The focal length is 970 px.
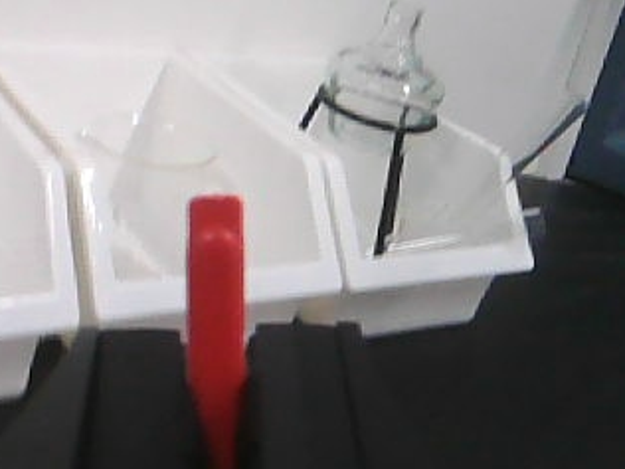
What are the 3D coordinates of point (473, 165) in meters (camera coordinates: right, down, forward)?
(0.108, -0.047, 0.670)

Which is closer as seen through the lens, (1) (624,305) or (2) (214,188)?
(2) (214,188)

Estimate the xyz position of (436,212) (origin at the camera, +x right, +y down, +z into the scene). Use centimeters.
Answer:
(8.5, -1.5, 69.0)

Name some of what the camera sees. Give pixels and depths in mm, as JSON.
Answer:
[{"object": "red spoon", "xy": [216, 285], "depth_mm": 105}]

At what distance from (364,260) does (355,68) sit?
12.5cm

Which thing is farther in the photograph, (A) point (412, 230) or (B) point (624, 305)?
(B) point (624, 305)

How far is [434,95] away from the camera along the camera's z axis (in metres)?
0.63

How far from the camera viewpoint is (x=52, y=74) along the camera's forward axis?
62.9 centimetres

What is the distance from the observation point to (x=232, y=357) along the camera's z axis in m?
0.10

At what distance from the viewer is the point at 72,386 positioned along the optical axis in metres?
0.10

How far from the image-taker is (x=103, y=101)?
2.143 feet

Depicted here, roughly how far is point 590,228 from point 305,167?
1.397 feet

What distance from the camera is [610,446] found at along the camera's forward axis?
592mm

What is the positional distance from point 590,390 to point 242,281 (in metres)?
0.57

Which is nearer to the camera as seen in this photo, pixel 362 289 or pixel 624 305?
pixel 362 289

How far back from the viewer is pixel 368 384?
104mm

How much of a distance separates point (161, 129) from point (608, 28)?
49.6 centimetres

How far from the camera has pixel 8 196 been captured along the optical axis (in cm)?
48.2
